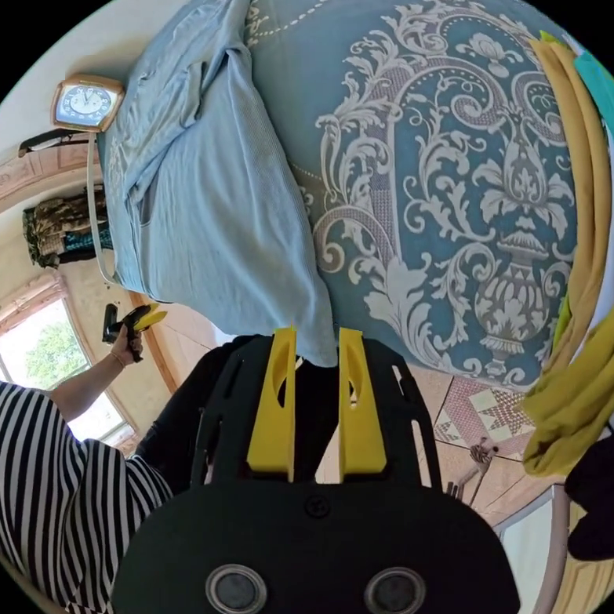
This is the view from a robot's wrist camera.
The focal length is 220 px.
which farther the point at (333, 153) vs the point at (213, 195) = the point at (213, 195)
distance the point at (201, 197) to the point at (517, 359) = 548 mm
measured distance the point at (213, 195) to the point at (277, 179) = 159 mm
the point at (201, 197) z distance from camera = 374 mm
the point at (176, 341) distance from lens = 2639 mm
